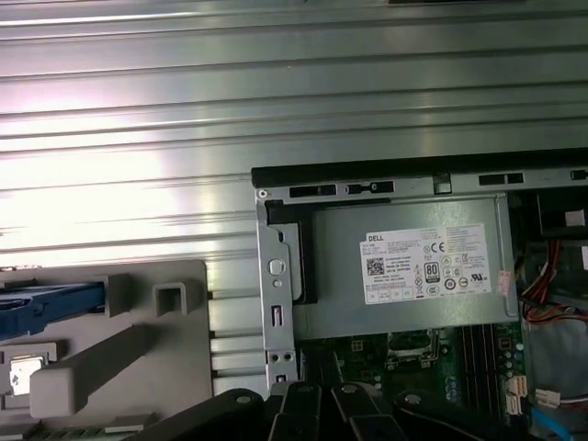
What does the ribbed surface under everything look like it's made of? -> Shiny, silvery metal
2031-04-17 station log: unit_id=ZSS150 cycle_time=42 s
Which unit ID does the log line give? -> ZSS150
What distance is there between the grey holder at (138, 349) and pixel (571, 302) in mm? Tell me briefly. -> As the crow flies, the grey holder at (138, 349) to pixel (571, 302) is 393 millimeters.
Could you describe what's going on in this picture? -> An opened computer case lies on a ribbed metallic surface, with a labelled power supply and part of a green circuit board showing. To the left is a grey fixture with raised parts and a blue object on it. Dark gripper fingers reach in from the bottom edge.
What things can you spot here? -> An open computer case, a power supply with a white label, a green circuit board, some cables, a grey fixture, a blue object and dark gripper fingers.
